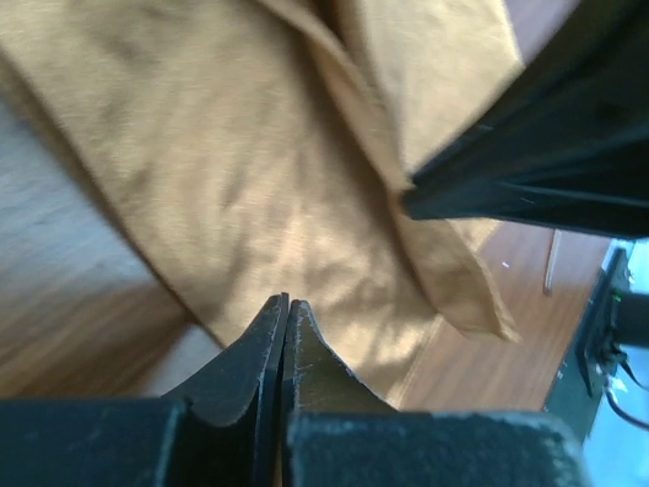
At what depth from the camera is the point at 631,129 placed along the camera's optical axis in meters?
0.10

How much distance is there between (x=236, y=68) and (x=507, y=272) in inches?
10.32

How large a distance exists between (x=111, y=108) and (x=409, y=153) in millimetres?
151

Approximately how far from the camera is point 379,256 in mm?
234

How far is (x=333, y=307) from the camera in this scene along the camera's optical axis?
21.0 centimetres

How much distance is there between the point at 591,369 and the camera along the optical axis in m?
0.51

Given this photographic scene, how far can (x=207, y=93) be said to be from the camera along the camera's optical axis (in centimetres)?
15.8

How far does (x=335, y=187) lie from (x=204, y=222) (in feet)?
0.22

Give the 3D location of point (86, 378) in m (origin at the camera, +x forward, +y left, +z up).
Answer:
(0.134, 0.067, -0.038)

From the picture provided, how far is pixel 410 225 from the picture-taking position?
196 mm

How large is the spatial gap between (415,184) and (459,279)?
0.07 metres

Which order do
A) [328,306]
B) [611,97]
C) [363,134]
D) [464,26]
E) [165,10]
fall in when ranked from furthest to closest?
[464,26], [328,306], [363,134], [165,10], [611,97]

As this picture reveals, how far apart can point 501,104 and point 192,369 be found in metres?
0.13

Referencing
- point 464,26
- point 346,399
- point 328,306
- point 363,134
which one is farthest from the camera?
point 464,26

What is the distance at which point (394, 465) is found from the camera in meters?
0.03

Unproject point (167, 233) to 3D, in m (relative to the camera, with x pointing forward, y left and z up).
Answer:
(0.150, 0.050, 0.003)

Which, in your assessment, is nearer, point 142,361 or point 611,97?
point 611,97

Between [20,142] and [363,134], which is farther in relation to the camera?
[363,134]

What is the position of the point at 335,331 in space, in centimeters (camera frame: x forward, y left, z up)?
(21.2, -0.5, -3.9)

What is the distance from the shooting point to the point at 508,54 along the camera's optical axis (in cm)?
32.3

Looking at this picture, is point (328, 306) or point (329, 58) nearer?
point (329, 58)

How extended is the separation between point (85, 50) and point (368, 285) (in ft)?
0.50

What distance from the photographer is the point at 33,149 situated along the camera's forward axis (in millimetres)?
121
